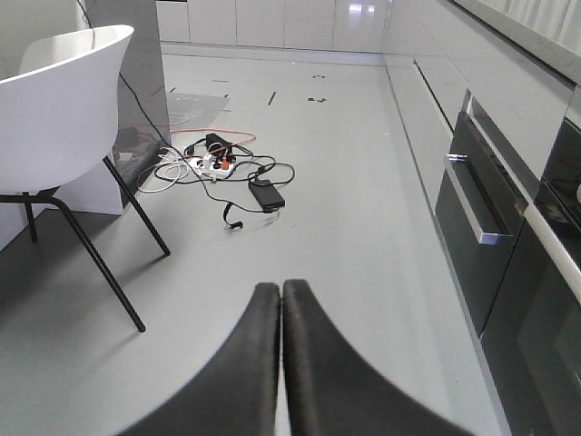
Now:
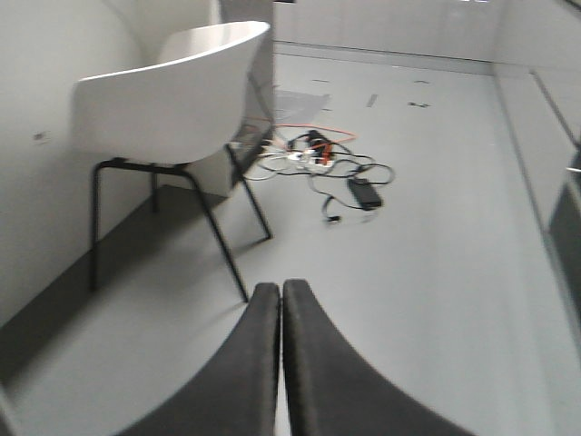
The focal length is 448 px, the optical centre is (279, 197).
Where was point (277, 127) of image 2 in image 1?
[175, 133]
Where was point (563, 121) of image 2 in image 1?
[441, 109]
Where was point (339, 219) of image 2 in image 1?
[242, 225]
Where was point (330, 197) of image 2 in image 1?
[231, 203]
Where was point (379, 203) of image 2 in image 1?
[282, 204]
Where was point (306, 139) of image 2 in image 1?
[205, 143]
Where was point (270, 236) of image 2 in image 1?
[167, 253]
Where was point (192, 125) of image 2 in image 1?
[46, 147]
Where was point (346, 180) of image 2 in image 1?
[247, 183]
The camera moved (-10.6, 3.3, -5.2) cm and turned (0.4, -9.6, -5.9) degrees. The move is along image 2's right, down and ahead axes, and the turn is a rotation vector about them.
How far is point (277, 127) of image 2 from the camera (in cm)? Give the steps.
In image 1: (175, 133)
Lens distortion: small
With the camera's turn undone = (175, 133) rotated by (-0.4, 9.6, 5.9) degrees = (259, 131)
Disparity in x = 259 - 277 = -18 px
Pixels from centre = 259 - 279 = -20 px
Depth = (focal length × move right - pixels from centre × move ahead) / disparity = (448 × (-10.6) - (-20) × (-5.2)) / (-18) = (-4748.8 - 104) / (-18) = -4852.8 / (-18) = 269.6 cm
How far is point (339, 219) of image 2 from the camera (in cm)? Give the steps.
In image 1: (242, 225)
Lens distortion: small
With the camera's turn undone = (242, 225) rotated by (-0.4, 9.6, 5.9) degrees = (314, 228)
Disparity in x = 314 - 339 = -25 px
Pixels from centre = 314 - 279 = 35 px
Depth = (focal length × move right - pixels from centre × move ahead) / disparity = (448 × (-10.6) - 35 × (-5.2)) / (-25) = (-4748.8 - (-182)) / (-25) = -4566.8 / (-25) = 182.7 cm
